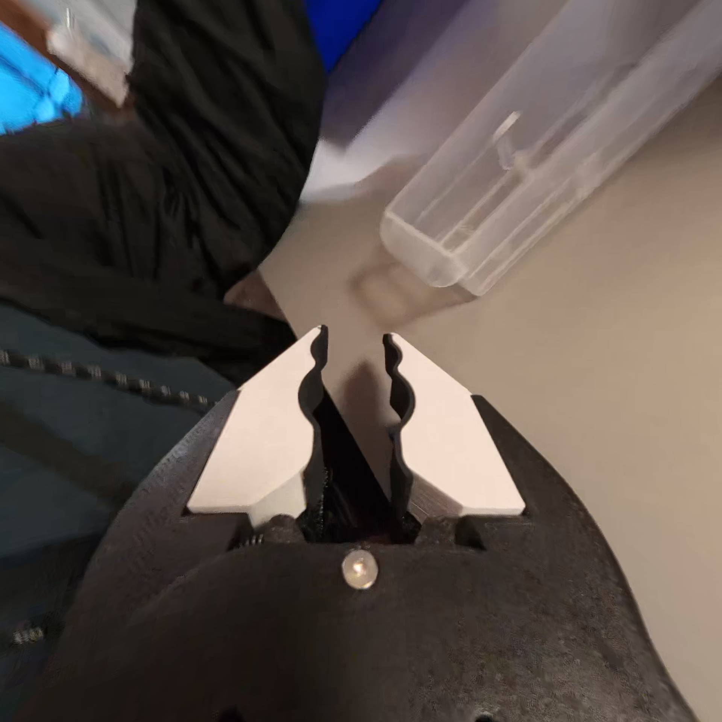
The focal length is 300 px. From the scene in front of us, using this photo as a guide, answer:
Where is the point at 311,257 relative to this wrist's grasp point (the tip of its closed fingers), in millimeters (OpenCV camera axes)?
(-40, -71, 99)

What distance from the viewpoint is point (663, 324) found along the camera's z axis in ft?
0.364

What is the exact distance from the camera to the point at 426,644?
0.141 ft

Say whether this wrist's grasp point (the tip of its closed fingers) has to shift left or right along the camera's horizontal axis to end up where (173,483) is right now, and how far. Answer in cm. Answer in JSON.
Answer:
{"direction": "left", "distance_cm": 4.0}

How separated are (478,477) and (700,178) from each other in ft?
0.504

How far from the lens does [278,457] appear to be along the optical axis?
7.3 centimetres

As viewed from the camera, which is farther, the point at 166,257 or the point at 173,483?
the point at 166,257

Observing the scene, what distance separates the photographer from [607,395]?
0.371 feet

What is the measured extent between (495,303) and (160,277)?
0.829ft

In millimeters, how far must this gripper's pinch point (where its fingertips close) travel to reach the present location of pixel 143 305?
181

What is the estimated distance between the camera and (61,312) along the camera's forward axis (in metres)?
0.182

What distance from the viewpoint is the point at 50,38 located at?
153.8 cm

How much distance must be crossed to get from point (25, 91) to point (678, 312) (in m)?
6.207

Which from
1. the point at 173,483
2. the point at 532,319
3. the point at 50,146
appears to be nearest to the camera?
the point at 173,483

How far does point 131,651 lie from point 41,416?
0.157 metres

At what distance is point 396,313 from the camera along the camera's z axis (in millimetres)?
182

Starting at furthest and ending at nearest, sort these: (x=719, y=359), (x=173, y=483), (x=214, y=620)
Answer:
1. (x=719, y=359)
2. (x=173, y=483)
3. (x=214, y=620)

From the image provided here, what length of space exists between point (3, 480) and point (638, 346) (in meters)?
0.251

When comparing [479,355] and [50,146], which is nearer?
[479,355]

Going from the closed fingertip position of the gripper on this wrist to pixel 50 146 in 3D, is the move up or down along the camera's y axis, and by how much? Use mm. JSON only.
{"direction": "up", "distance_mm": 124}

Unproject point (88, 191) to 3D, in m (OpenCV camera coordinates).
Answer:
(-0.183, -0.114, 0.204)

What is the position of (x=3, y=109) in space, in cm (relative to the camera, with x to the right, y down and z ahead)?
(-417.1, -293.7, 353.9)

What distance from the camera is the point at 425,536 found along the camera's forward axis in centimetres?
5.8

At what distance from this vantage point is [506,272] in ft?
0.493

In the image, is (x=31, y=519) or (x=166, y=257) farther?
(x=166, y=257)

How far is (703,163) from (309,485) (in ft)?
0.623

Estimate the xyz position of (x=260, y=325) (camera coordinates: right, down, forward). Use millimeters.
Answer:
(-101, -36, 305)
